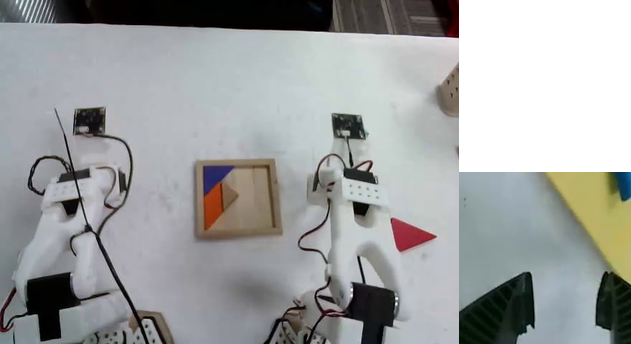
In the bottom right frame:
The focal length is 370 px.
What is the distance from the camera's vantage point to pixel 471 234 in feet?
0.474

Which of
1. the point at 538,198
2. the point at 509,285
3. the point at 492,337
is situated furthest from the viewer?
the point at 538,198

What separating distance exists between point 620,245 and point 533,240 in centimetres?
3.3

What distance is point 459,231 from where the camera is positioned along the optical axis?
0.144 m

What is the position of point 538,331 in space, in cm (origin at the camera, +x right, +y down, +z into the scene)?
(-0.2, 3.0, 15.3)

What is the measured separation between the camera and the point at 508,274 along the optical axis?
14.8 centimetres

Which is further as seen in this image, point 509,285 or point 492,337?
point 509,285

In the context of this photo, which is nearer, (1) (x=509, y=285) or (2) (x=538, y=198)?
(1) (x=509, y=285)

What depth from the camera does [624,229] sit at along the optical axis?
5.50 inches

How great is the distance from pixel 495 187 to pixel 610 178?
4.4cm

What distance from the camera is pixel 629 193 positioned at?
131 millimetres

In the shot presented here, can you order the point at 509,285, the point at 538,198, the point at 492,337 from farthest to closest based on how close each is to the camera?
1. the point at 538,198
2. the point at 509,285
3. the point at 492,337

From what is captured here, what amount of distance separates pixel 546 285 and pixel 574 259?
1.5cm

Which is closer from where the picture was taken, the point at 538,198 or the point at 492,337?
the point at 492,337

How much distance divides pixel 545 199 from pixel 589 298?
0.043 meters

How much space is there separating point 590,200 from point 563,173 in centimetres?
1.4

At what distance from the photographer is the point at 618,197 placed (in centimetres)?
13.7

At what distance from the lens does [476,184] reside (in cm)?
14.0

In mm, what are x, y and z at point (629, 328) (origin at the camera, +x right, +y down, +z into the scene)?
(22, 19, 100)

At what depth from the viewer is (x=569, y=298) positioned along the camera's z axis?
15.0 cm

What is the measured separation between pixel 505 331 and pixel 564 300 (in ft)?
0.156

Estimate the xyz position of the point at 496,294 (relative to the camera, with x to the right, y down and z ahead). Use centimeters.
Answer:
(-1.5, 1.1, 11.7)

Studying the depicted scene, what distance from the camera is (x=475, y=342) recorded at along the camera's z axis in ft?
0.319
